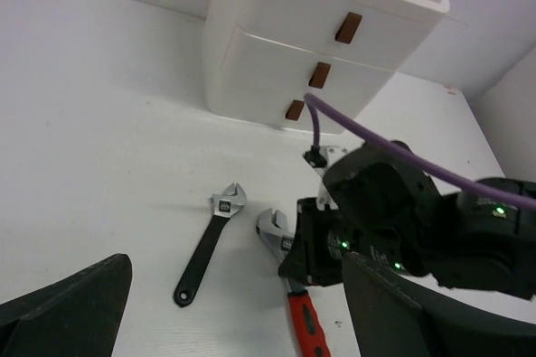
With x set to the black-handled wrench seen at 227,203's center column, would img[:, :x] contain the brown handle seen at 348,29's center?

no

Suppose a straight sweep across the picture passes the black-handled wrench seen at 227,203 and then the brown handle. Does it end on the left or right side?

right

